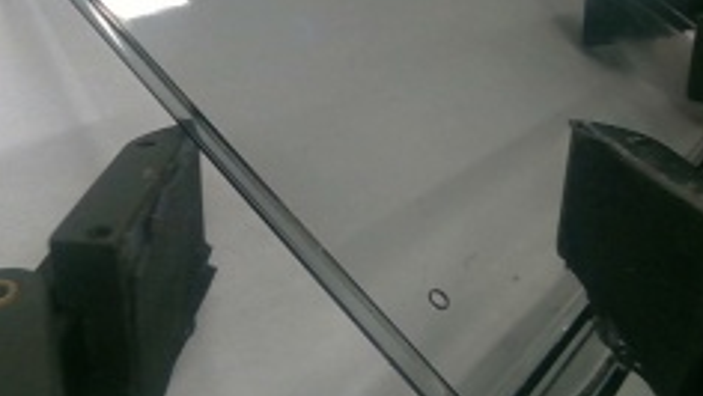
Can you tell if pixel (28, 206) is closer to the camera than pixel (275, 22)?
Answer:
Yes.
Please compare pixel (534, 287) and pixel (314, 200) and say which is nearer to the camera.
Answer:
That would be pixel (314, 200).
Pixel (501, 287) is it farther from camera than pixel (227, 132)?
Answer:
Yes.
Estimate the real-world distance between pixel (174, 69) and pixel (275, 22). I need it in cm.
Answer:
It comes to 3 cm.
